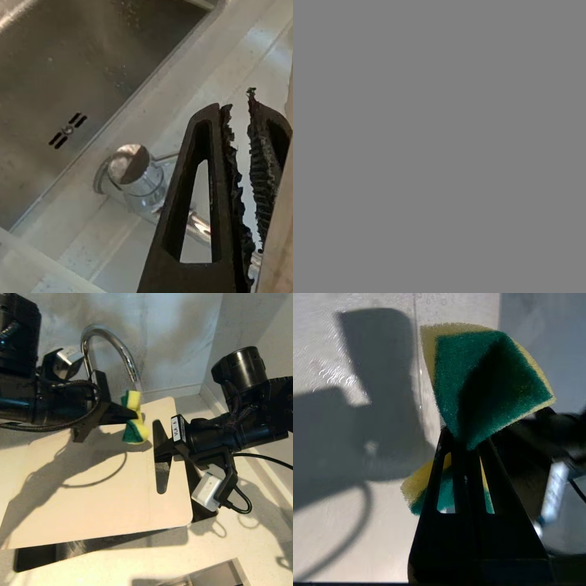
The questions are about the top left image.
- From where this photo was taken, how far away is the point at column 71, row 28?
[a] 59.9 cm
[b] 40.6 cm
[c] 27.5 cm
- [a] 59.9 cm
- distance camera the point at column 71, row 185
[a] 50.4 cm
[b] 121.9 cm
[c] 189.4 cm
[d] 78.4 cm
- [a] 50.4 cm
- How far is the point at column 104, row 63 to the point at column 73, row 198?
[a] 32.9 cm
[b] 16.7 cm
[c] 8.5 cm
[d] 64.7 cm
- [b] 16.7 cm
- Tell me the distance from the camera to the point at column 94, row 277.
[a] 54.0 cm
[b] 260.2 cm
[c] 118.5 cm
- [a] 54.0 cm
- How far off is the point at column 104, row 63 from whoever took this picture?
[a] 27.4 cm
[b] 57.1 cm
- [b] 57.1 cm
- What's the depth to the point at column 16, row 11?
[a] 36.8 cm
[b] 60.8 cm
- [b] 60.8 cm
- How far is the point at column 136, row 85 from me, looking through this camera?
[a] 15.4 cm
[b] 29.2 cm
[c] 104.6 cm
[d] 55.2 cm
- [d] 55.2 cm
- Work out how far the point at column 73, row 198 is from the camera's viewpoint.
[a] 51.6 cm
[b] 89.1 cm
[c] 29.9 cm
[d] 17.3 cm
- [a] 51.6 cm
